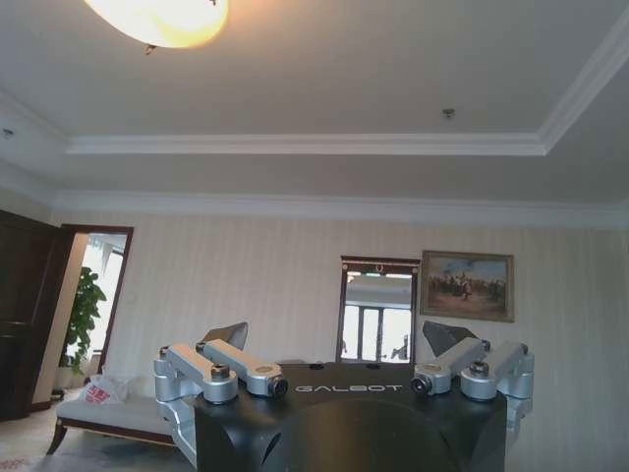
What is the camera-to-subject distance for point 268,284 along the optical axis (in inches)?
146.32

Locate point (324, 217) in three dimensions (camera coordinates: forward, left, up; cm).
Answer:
(377.2, -8.7, 22.3)

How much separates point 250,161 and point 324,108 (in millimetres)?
861

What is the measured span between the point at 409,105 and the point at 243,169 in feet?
4.925

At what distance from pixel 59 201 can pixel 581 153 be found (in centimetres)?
496.1

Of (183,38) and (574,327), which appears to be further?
(574,327)

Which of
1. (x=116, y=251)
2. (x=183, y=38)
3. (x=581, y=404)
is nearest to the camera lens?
(x=183, y=38)

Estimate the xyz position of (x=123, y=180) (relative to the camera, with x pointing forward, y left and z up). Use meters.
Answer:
(3.810, 1.898, 0.596)

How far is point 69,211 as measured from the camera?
4.239m

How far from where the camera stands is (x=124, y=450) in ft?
10.314

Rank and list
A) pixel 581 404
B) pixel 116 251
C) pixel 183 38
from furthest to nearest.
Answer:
pixel 116 251 → pixel 581 404 → pixel 183 38

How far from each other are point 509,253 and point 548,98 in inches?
58.40

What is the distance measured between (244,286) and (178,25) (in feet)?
8.624

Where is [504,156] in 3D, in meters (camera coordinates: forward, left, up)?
(2.743, -1.343, 0.597)

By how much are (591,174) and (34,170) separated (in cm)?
490.0

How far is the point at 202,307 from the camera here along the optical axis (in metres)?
3.771

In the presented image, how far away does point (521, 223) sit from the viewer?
343.9 centimetres

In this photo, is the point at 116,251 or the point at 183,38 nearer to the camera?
the point at 183,38

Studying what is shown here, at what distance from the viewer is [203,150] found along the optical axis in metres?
3.079

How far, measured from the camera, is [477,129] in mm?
2679

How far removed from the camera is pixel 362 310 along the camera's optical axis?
3506mm

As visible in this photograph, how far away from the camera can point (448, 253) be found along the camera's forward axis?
3.493m
